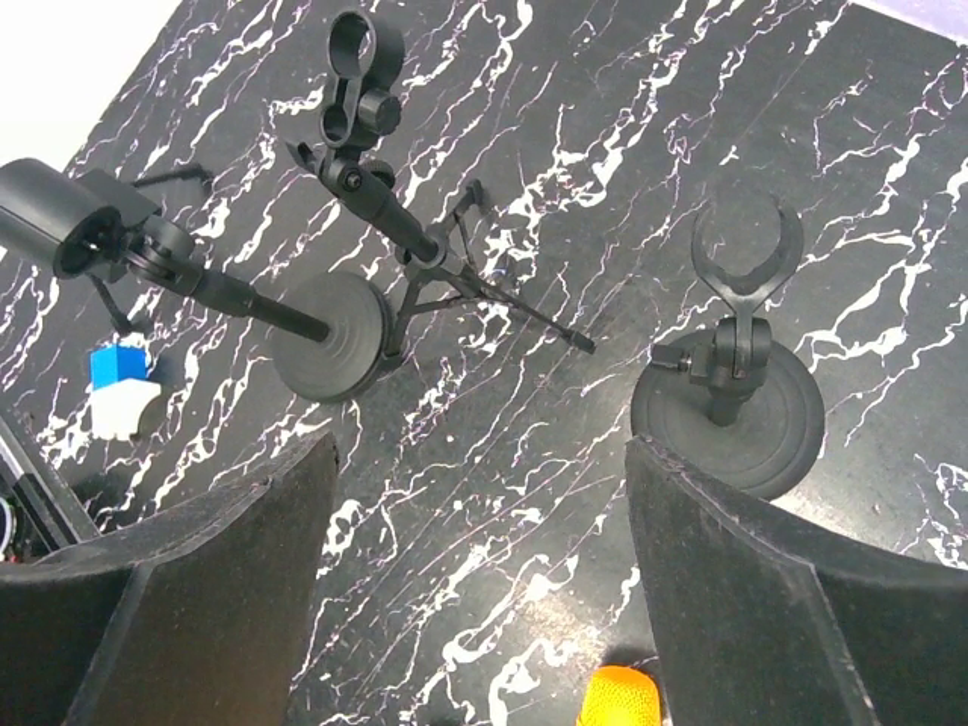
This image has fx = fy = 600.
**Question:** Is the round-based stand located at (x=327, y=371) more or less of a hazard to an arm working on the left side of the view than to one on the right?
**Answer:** More

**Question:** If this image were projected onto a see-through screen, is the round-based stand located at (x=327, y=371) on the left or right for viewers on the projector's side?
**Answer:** Left

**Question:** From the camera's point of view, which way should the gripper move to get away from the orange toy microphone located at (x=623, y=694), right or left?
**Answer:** Left

